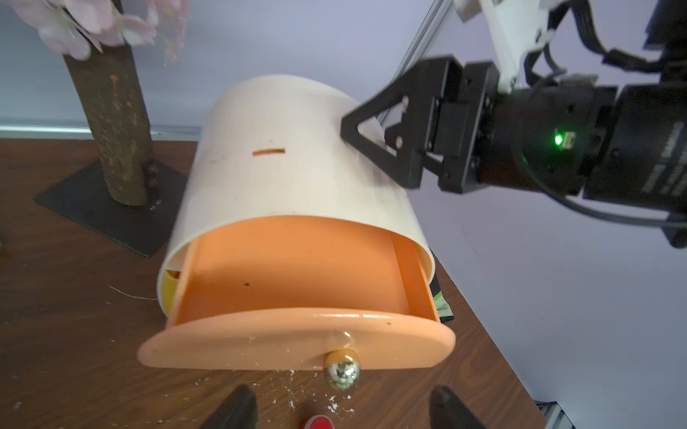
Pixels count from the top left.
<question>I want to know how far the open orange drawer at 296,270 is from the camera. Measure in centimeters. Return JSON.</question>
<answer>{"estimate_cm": 20.5}</answer>
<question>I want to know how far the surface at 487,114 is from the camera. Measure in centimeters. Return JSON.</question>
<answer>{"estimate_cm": 16.0}</answer>
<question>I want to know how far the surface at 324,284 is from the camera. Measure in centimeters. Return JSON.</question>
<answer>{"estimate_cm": 20.7}</answer>
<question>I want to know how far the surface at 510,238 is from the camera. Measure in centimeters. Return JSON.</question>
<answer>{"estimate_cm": 52.6}</answer>
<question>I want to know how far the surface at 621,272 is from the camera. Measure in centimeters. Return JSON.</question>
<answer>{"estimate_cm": 40.8}</answer>
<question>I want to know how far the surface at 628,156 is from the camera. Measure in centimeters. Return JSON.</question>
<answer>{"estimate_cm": 12.6}</answer>
